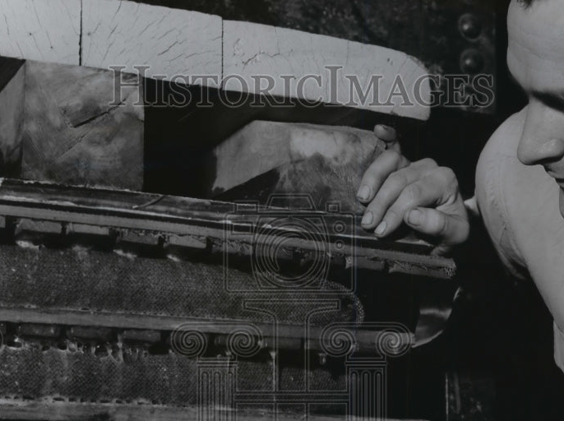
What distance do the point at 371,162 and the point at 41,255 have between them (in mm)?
351

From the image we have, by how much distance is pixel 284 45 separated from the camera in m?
1.10

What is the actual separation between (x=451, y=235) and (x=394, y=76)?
0.59 ft

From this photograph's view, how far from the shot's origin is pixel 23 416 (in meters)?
0.94

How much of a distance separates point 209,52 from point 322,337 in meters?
0.31

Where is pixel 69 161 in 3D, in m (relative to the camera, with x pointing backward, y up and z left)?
(-1.01, 0.05, 0.20)

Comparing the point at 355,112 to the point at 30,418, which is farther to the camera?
the point at 355,112

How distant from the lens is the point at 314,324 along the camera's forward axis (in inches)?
41.0

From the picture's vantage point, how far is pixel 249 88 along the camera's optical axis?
1083 millimetres

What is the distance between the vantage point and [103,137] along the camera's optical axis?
102cm

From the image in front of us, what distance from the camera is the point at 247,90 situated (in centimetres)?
108

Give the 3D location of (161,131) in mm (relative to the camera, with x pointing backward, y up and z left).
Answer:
(-1069, 78, 120)

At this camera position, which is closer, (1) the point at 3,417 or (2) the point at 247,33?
(1) the point at 3,417

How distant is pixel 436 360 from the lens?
3.74 ft

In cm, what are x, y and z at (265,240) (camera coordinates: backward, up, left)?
(-103, -3, 2)

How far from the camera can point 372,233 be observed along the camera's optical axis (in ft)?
3.55

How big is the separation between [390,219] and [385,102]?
13cm

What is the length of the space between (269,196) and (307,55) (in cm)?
16

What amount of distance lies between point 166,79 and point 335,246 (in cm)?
23

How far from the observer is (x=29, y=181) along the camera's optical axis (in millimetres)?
965
